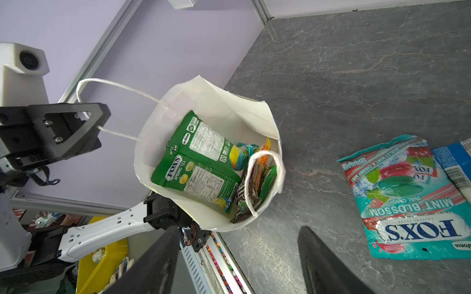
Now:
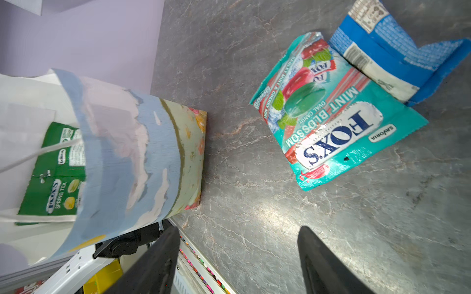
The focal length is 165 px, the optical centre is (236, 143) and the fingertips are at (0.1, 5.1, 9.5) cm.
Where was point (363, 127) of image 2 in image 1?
[451, 234]
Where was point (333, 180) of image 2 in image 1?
[403, 260]
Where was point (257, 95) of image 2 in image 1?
[349, 159]
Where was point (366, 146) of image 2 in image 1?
[448, 248]
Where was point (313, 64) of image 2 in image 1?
[416, 163]
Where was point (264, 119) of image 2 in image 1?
[349, 180]
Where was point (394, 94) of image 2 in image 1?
out of view
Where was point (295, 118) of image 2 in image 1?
[386, 197]
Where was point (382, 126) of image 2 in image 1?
[467, 240]
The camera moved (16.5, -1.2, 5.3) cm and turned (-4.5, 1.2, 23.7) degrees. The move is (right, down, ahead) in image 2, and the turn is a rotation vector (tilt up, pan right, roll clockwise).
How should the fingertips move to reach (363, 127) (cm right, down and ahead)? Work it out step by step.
Match in image 1: (451, 234)
Lens distortion: small
Without the rotation = (451, 234) rotated by (4.5, -1.2, -23.7) degrees = (453, 128)
Disparity in x = 453 - 363 = 90 px
Pixels from centre = 453 - 236 = 217 px
Depth = (focal length × move right - pixels from centre × move ahead) / disparity = (165 × 16.5 - 217 × 5.3) / 90 = (2722.5 - 1150.1) / 90 = 1572.4 / 90 = 17.5 cm
Right of the camera ≈ 13.5 cm
Down from the camera ≈ -1.5 cm
Offset = (right, down, depth) - fingertips = (13.5, -1.5, 17.5) - (0.1, 5.1, 9.5) = (13.4, -6.6, 8.0) cm
Is that point where the fingertips would close? no
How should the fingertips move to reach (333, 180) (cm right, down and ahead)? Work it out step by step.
Match in image 1: (403, 260)
Lens distortion: small
Without the rotation = (403, 260) rotated by (4.5, -1.2, -23.7) degrees = (419, 169)
Disparity in x = 419 - 333 = 86 px
Pixels from centre = 419 - 236 = 183 px
Depth = (focal length × move right - pixels from centre × move ahead) / disparity = (165 × 16.5 - 183 × 5.3) / 86 = (2722.5 - 969.9) / 86 = 1752.6 / 86 = 20.4 cm
Right of the camera ≈ 11.9 cm
Down from the camera ≈ 4.3 cm
Offset = (right, down, depth) - fingertips = (11.9, 4.3, 20.4) - (0.1, 5.1, 9.5) = (11.8, -0.8, 10.9) cm
Is that point where the fingertips would close? no
